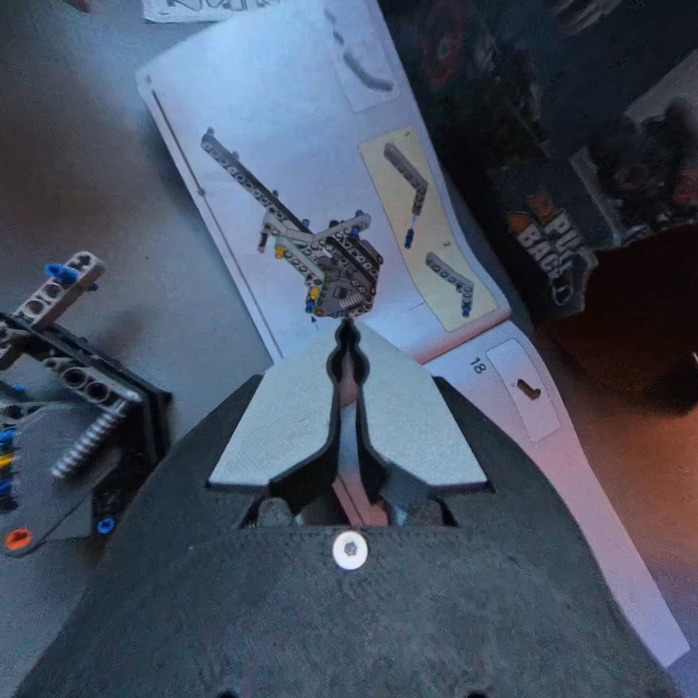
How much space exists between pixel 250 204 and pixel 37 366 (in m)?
0.124

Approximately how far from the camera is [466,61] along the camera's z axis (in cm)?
13.1

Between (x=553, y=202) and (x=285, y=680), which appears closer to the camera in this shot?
(x=285, y=680)

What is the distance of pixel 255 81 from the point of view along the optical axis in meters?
0.153

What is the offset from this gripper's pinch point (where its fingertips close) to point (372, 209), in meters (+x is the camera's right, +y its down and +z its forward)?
(0.013, -0.062, 0.006)

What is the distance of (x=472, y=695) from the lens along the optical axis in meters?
0.037

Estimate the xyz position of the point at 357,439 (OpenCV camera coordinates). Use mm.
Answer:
(2, 25, 82)

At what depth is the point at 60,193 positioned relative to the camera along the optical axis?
5.67 inches

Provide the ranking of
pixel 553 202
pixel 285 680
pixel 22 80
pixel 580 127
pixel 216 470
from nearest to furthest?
pixel 285 680 → pixel 216 470 → pixel 580 127 → pixel 553 202 → pixel 22 80

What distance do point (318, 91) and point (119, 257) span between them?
0.134m

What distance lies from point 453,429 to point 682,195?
4.11 inches

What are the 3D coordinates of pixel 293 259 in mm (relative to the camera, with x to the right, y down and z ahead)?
(-29, -47, 153)

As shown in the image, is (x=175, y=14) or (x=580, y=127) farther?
(x=175, y=14)

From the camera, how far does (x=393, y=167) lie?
0.528 ft

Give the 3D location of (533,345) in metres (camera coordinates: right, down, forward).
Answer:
(0.105, -0.002, 0.166)

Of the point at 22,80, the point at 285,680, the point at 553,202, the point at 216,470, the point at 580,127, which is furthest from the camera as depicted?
the point at 22,80

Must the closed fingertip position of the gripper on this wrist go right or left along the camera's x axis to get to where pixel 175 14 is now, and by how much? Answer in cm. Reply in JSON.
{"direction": "left", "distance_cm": 9.7}

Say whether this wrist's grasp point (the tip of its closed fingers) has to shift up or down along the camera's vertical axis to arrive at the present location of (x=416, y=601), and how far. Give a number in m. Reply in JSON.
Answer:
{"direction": "down", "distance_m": 0.052}

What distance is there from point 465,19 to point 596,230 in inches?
4.11

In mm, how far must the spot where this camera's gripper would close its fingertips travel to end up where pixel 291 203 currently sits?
70

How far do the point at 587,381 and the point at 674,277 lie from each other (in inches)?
2.74

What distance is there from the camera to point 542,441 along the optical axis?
15.7 cm

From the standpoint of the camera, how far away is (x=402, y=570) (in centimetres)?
4.7

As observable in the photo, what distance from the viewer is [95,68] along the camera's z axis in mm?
155

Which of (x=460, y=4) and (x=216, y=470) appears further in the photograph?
(x=460, y=4)

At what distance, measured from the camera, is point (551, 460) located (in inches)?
6.18
